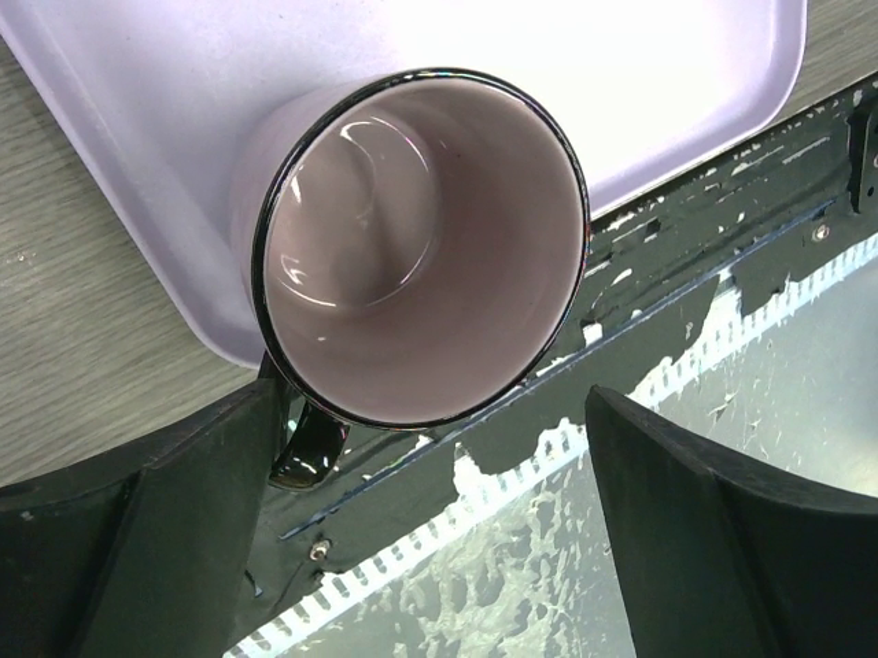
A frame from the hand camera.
What is the depth gap between the gripper fingertips and the tan cup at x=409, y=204, along the approach direction only? Use a full sentence.
Answer: The tan cup lies ahead of the gripper tips, along the gripper axis, by 8.3 cm.
How far must the arm move sideways so the gripper is aligned with the tan cup? Use a full sentence.
Answer: Laterally, the tan cup lies away from the gripper tips by 0.9 cm left.
